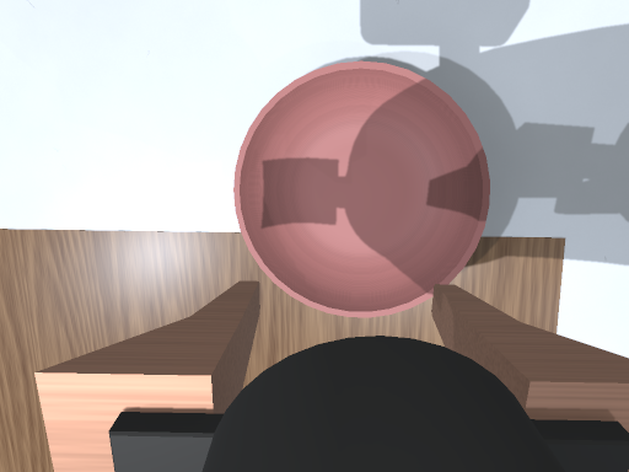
**The bowl seen at (361,189) — depth? Report lengths in millimetres.**
221 mm.

**Can you tell if the spot at pixel (333,278) is more than 100 mm away from the camera?**
Yes.

**Which object has the greater depth, the spot at pixel (148,328) or the spot at pixel (345,288)?**
The spot at pixel (148,328).

**distance from the bowl seen at (361,189) to the spot at pixel (148,328)? Report lengths in millimetres.**
157 mm.

**i need the depth for the spot at pixel (590,226)
Report lengths in millimetres.**
208 mm.

